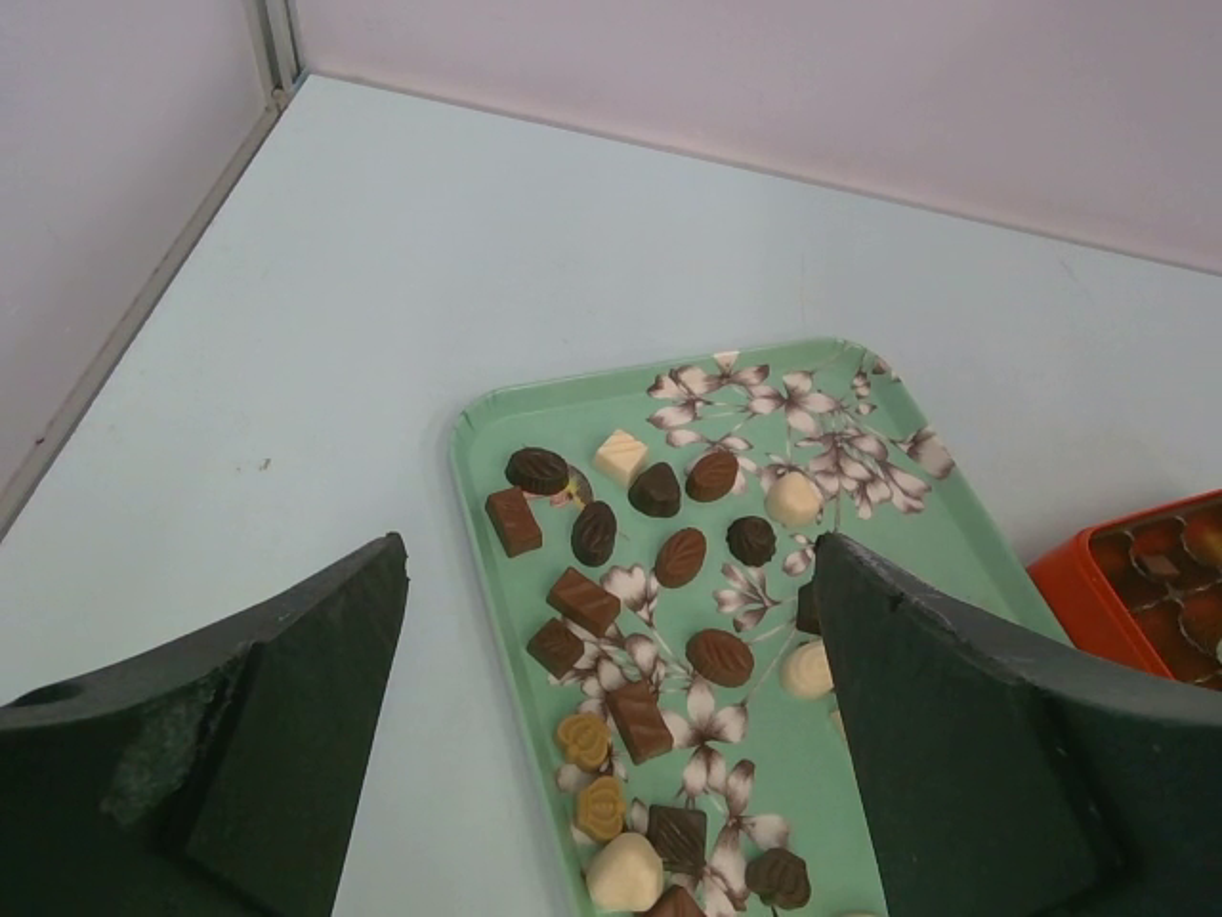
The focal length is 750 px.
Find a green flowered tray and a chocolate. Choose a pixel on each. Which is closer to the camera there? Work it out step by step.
Green flowered tray: pixel (816, 409), depth ≈ 50.0 cm
Chocolate: pixel (646, 736), depth ≈ 34.9 cm
Comparison: 34.9 < 50.0
Closer to the camera: chocolate
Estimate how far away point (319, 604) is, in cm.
10.7
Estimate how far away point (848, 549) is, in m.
0.13
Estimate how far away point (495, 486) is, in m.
0.42
